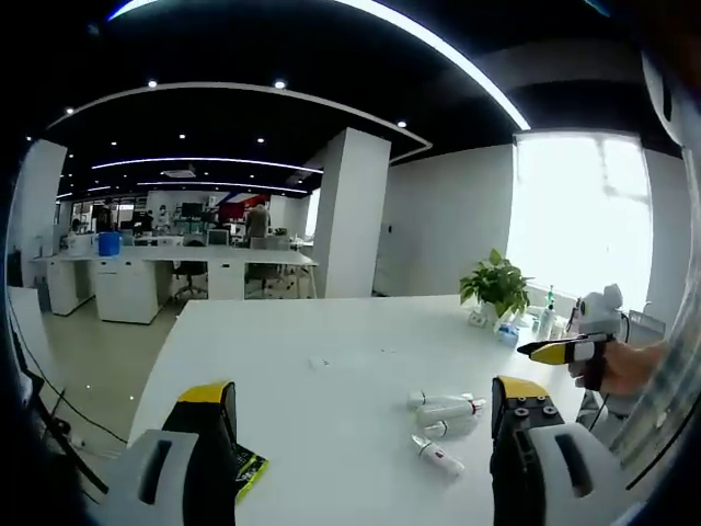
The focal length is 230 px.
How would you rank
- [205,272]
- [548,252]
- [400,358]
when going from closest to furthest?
[400,358] → [548,252] → [205,272]

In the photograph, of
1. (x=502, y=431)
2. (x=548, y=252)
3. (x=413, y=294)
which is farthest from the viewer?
(x=413, y=294)

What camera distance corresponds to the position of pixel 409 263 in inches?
138.15

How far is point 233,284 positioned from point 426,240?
2.571 metres

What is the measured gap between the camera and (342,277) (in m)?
2.985

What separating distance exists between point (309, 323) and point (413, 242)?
2859 mm

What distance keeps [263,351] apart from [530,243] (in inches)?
100.23

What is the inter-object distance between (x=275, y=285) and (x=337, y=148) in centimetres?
240.5

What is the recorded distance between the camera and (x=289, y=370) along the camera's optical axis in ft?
1.753

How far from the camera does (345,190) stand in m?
2.711

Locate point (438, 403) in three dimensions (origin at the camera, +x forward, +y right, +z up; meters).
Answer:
(0.418, 0.163, -0.266)

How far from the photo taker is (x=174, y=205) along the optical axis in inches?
176.22

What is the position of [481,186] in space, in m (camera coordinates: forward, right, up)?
(2.432, 1.487, 1.125)

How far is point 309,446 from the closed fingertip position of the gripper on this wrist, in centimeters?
31.5

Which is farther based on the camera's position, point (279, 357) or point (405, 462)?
point (279, 357)

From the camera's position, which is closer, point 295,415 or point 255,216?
point 295,415

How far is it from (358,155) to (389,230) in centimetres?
154.9

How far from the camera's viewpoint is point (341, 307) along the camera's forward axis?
3.594 ft

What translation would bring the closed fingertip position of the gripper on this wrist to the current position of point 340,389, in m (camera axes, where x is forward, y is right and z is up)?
(0.368, -0.046, -0.209)

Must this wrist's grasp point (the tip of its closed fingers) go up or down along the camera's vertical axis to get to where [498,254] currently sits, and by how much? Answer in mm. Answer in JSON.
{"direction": "up", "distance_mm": 167}

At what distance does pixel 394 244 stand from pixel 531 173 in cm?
243.2

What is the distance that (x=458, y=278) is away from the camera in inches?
108.60

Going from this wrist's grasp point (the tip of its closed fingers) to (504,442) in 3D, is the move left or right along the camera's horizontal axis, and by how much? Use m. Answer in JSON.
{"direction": "right", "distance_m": 0.055}

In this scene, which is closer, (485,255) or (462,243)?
(485,255)

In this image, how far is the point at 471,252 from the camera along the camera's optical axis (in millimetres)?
2597

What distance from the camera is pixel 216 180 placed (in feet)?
15.986

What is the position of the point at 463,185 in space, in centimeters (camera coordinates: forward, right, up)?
(264.9, 134.2, 120.3)
